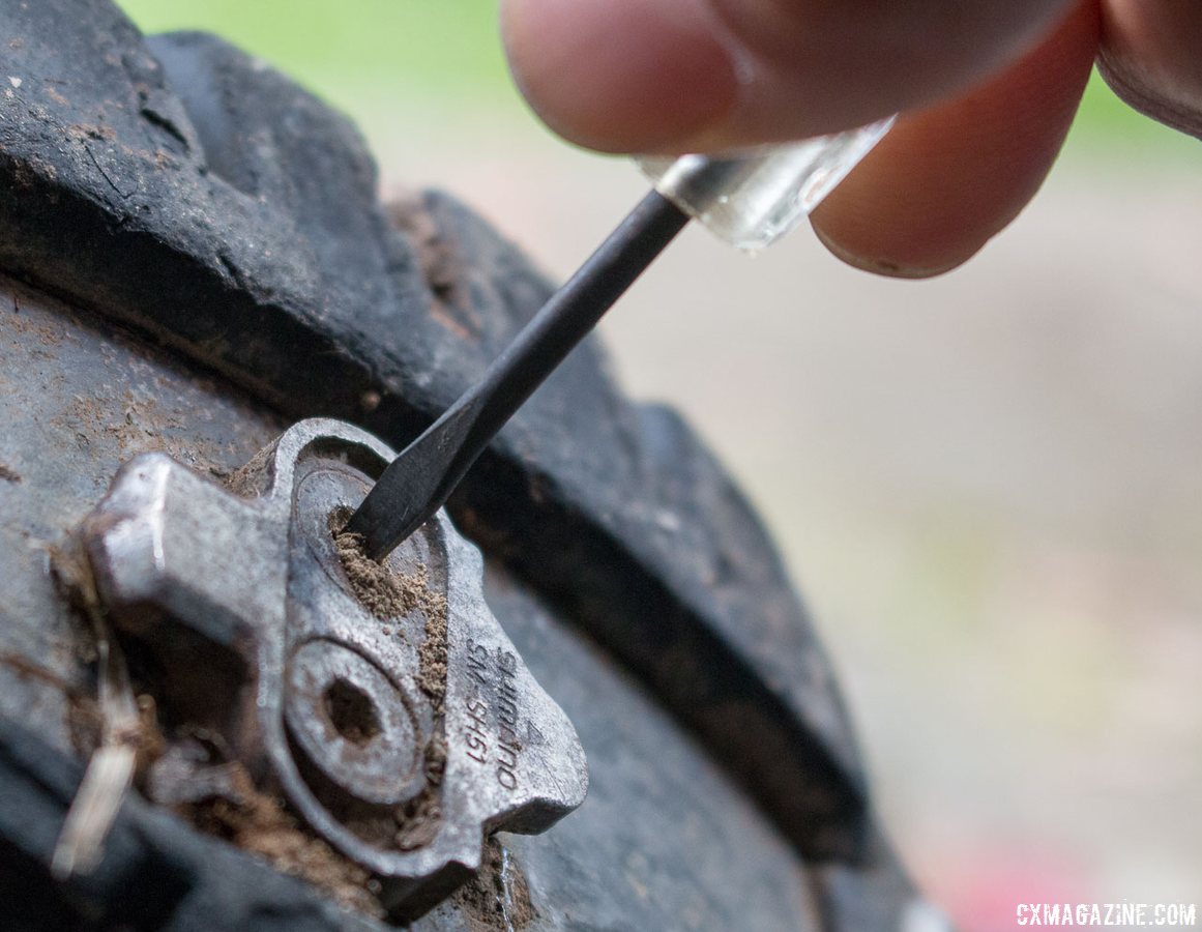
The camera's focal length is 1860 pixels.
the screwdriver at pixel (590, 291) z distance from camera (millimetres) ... 115
